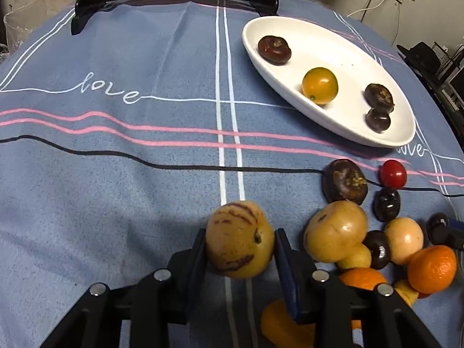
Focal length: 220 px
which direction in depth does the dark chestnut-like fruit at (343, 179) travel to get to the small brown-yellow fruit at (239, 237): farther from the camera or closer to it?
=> closer
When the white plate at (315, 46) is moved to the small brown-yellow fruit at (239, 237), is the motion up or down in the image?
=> down
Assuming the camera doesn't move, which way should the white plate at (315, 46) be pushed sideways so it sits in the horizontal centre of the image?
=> left
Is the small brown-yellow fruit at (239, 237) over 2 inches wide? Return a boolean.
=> false
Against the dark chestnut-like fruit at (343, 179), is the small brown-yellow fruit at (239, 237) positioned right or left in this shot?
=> left
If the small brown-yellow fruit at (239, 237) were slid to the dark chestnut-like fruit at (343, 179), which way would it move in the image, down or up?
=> up
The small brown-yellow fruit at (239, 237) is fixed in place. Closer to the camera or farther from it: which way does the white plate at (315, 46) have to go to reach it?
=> closer
